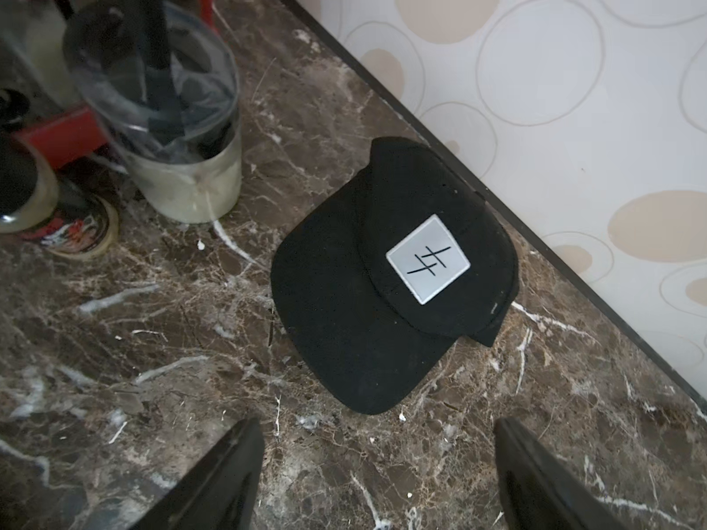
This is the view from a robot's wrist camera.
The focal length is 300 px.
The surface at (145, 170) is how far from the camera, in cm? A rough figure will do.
approximately 16 cm
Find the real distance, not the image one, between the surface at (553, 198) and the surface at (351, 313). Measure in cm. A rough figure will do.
approximately 29 cm
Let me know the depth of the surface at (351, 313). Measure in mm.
approximately 223 mm
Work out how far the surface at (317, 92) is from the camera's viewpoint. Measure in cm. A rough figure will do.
approximately 29 cm
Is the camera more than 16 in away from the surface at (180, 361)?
no
